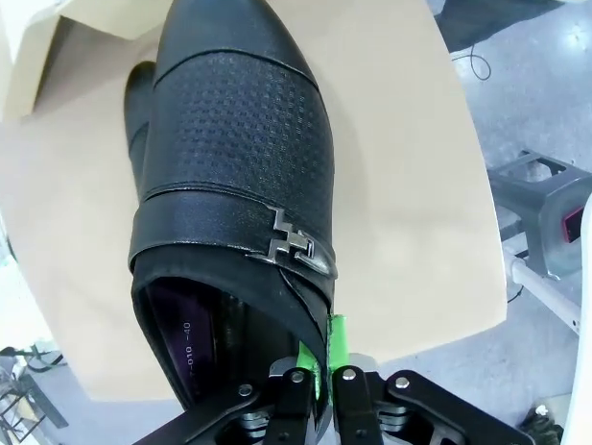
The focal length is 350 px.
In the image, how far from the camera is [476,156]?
0.288 m

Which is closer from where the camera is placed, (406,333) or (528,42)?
(406,333)

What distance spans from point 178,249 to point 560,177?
992mm

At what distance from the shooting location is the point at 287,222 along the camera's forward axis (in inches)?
4.85

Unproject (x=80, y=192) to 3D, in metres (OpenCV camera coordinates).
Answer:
(-0.251, -0.035, 0.349)

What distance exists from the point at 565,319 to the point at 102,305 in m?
0.751

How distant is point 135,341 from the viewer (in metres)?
0.385

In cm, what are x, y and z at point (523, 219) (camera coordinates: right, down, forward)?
(61.6, -1.0, 80.2)

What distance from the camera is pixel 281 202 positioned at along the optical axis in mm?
126

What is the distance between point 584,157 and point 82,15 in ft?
5.082

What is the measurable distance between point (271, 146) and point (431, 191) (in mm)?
216

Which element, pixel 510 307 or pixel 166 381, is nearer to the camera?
pixel 166 381

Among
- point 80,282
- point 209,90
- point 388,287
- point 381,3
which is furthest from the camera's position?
point 80,282

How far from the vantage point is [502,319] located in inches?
12.62

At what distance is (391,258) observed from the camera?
319 mm

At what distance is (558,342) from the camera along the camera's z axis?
119.2 cm

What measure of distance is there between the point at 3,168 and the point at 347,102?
467 mm

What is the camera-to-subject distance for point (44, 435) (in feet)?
6.112

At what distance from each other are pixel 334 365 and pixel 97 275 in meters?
0.365

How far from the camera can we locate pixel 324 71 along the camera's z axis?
288 mm

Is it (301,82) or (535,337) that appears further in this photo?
(535,337)

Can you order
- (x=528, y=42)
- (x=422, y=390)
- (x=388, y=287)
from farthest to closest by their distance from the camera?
1. (x=528, y=42)
2. (x=388, y=287)
3. (x=422, y=390)

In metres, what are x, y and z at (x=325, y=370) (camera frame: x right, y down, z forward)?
(0.010, 0.051, 0.112)
